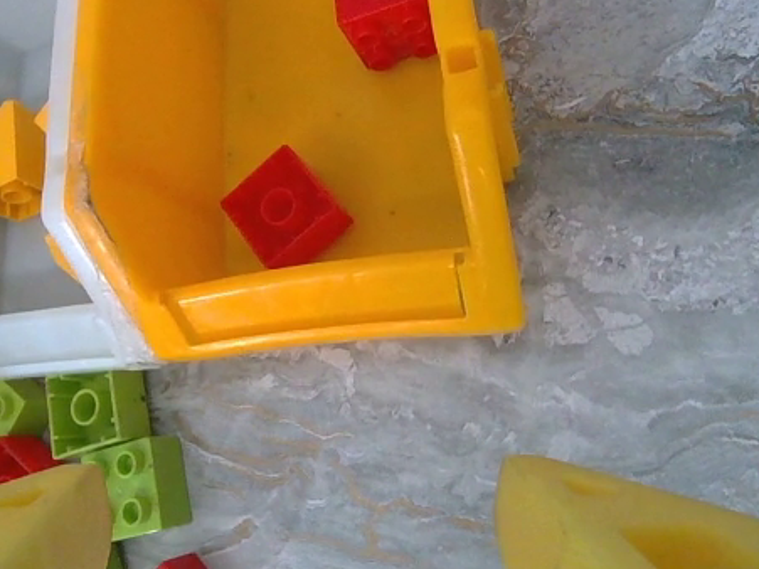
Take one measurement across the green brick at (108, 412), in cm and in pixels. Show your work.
True span ≈ 3.8 cm
Edge pixels: (50, 418), (147, 409)
Apparent span = √((147 - 50)² + (418 - 409)²) = 97 px
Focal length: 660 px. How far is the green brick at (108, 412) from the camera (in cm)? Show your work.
Distance from the camera = focal length · true span / apparent span = 660 · 3.8 / 97 = 25.9 cm
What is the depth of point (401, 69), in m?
0.24
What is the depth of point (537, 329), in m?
0.20
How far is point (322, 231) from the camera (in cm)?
22.4
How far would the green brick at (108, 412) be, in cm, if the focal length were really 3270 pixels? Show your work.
Distance from the camera = focal length · true span / apparent span = 3270 · 3.8 / 97 = 128.1 cm
